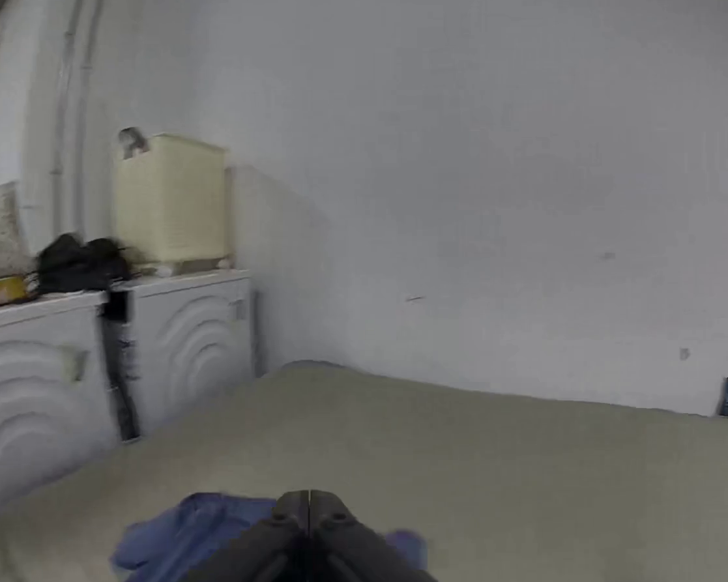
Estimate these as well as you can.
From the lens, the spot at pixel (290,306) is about 143cm away.
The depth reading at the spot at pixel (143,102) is 158cm.
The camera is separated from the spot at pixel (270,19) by 132cm.
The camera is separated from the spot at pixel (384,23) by 119cm.
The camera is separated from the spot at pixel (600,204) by 103cm.
